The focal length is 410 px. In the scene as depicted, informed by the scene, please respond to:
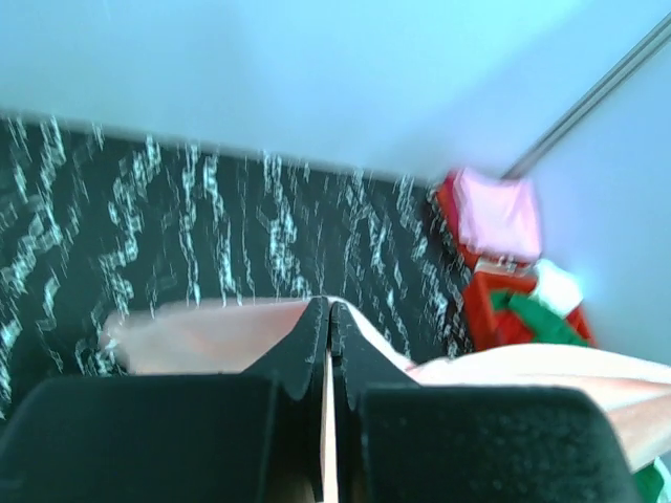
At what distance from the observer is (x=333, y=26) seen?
0.665 metres

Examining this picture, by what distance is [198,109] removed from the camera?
0.760 metres

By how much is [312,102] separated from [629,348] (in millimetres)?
820

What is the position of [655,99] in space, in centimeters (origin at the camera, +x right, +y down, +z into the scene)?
(63.8, -31.3, 81.0)

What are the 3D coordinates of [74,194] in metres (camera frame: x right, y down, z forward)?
(-0.427, -0.099, 0.659)

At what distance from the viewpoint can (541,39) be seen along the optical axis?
2.480 ft

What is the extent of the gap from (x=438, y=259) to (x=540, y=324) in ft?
0.818

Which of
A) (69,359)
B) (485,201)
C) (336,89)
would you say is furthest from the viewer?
(485,201)

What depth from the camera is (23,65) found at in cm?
62.9

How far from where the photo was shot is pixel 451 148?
0.984m

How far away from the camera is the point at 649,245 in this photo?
0.813 m

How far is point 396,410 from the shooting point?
1.37 inches

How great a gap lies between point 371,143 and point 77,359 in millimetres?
694

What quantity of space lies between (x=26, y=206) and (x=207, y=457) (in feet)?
2.471

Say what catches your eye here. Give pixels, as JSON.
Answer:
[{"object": "cloth", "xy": [210, 335]}]

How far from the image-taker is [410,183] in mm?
1049

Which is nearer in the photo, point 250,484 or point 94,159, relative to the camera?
point 250,484

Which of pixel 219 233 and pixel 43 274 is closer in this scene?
pixel 43 274
